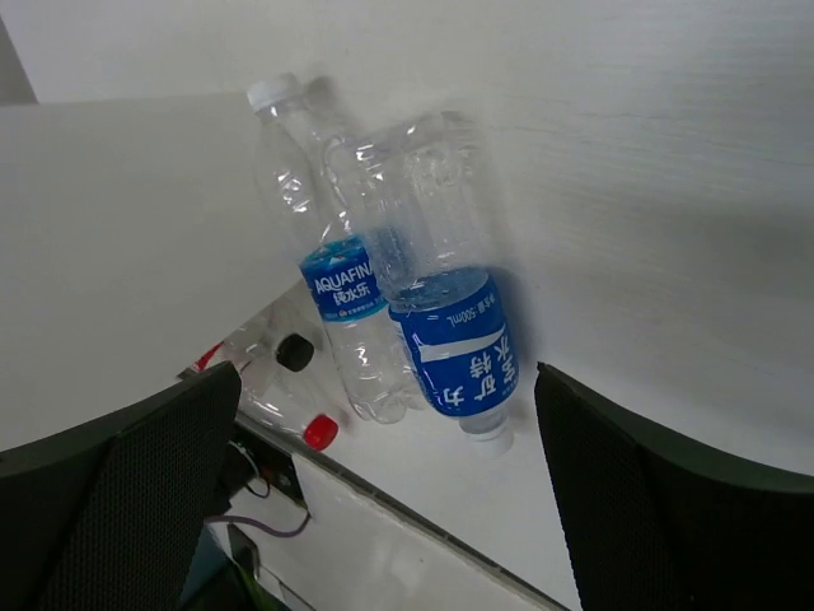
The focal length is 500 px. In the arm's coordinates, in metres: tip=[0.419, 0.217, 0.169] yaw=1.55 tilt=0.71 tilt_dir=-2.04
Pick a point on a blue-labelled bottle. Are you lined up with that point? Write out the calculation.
Blue-labelled bottle: pixel (402, 177)
Where the gripper would land, going straight down: (579, 212)
Offset right in the picture ≈ -0.112 m
Offset up in the picture ≈ -0.006 m (measured parallel to the ground, though from here the point appears above the landing spot)
Picture right, in the arm's axes = (cos(yaw), sin(yaw)) = (cos(1.55), sin(1.55)) = (0.021, 1.000)
Picture up, in the arm's axes = (-sin(yaw), cos(yaw)) = (-1.000, 0.021)
Move = offset right × picture right + offset up × picture up = -0.112 × (0.021, 1.000) + (-0.006) × (-1.000, 0.021) = (0.004, -0.112) m
Target = tip + move = (0.419, 0.217) + (0.004, -0.112) = (0.423, 0.105) m
Distance to move = √(0.004² + (-0.112)²) = 0.112 m
Lined up (within 0.02 m)? 0.112 ≥ 0.02, so no
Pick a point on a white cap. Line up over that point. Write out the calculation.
White cap: pixel (277, 88)
Where the gripper would land, going straight down: (579, 212)
Offset right in the picture ≈ -0.172 m
Offset up in the picture ≈ 0.043 m
Picture right, in the arm's axes = (cos(yaw), sin(yaw)) = (cos(1.55), sin(1.55)) = (0.021, 1.000)
Picture up, in the arm's axes = (-sin(yaw), cos(yaw)) = (-1.000, 0.021)
Move = offset right × picture right + offset up × picture up = -0.172 × (0.021, 1.000) + 0.043 × (-1.000, 0.021) = (-0.047, -0.171) m
Target = tip + move = (0.419, 0.217) + (-0.047, -0.171) = (0.372, 0.046) m
Distance to move = √((-0.047)² + (-0.171)²) = 0.177 m
Lined up already (within 0.02 m)? 0.177 ≥ 0.02, so no
